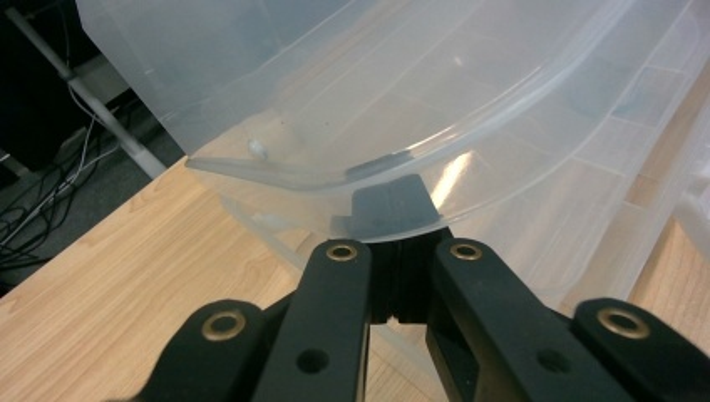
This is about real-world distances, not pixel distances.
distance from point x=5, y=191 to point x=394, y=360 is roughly 204 cm
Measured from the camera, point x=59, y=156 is 165 cm away.
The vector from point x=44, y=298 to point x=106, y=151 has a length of 156 cm.
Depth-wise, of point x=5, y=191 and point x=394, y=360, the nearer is point x=394, y=360.
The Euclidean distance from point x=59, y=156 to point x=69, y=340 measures 181 cm.
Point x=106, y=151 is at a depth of 159 cm.
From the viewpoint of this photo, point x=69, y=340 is 27 cm away.
